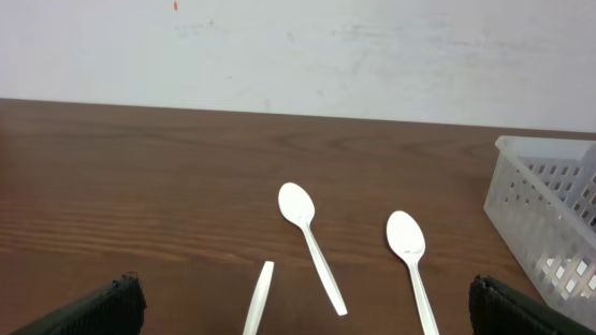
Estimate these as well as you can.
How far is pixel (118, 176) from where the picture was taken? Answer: 43.3cm
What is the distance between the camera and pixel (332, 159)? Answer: 49.5cm
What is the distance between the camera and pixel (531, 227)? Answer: 31.2cm
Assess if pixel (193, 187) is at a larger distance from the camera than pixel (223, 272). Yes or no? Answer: Yes
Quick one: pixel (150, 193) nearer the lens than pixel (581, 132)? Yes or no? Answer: Yes
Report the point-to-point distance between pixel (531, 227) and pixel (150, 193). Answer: 39.6cm
